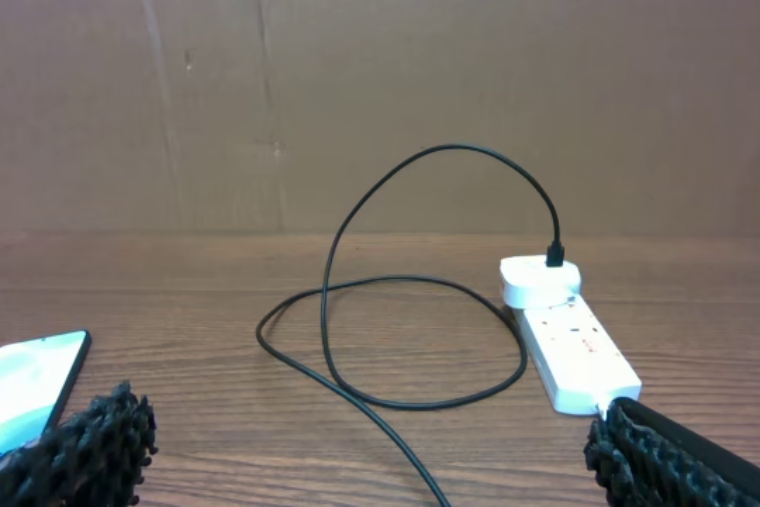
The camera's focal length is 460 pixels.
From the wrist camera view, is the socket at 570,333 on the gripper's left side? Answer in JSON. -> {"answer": false}
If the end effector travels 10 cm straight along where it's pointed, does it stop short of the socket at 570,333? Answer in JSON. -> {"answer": true}
